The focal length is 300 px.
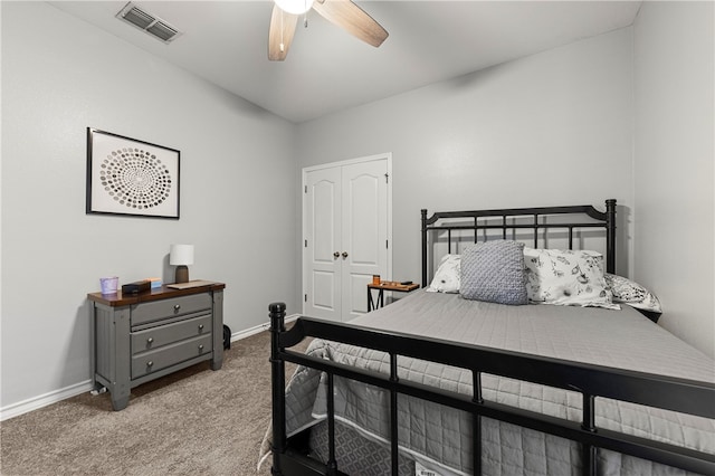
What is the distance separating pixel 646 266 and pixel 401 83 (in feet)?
8.25

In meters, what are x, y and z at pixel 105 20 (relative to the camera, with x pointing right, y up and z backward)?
(-1.82, 1.57, -2.18)

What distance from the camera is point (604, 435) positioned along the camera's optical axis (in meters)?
0.63

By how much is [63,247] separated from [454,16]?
10.3ft

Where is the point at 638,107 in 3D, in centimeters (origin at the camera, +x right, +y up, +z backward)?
(198, 92, -213)

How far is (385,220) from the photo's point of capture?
3369 millimetres

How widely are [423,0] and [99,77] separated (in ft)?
7.89

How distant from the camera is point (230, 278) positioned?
3.22 m

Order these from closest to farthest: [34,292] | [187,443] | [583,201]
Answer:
[187,443] → [34,292] → [583,201]

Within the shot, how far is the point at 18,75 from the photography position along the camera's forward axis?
190 centimetres

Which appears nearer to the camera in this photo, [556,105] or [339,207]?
[556,105]

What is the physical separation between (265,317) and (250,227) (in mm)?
1097

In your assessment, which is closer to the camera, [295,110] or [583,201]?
[583,201]

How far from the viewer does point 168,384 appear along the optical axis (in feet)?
7.41

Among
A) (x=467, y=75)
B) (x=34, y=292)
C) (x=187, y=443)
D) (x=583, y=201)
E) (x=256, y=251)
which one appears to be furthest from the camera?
(x=256, y=251)

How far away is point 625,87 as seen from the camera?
2.26 m

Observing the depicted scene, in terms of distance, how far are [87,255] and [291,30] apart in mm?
2108

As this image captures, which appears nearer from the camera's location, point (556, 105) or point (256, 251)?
point (556, 105)

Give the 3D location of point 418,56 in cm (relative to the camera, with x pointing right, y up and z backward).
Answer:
(52, 156, -259)

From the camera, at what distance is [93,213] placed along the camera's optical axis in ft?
7.23

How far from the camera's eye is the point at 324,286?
3.87 metres

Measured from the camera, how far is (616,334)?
4.20ft

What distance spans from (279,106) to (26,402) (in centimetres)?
328
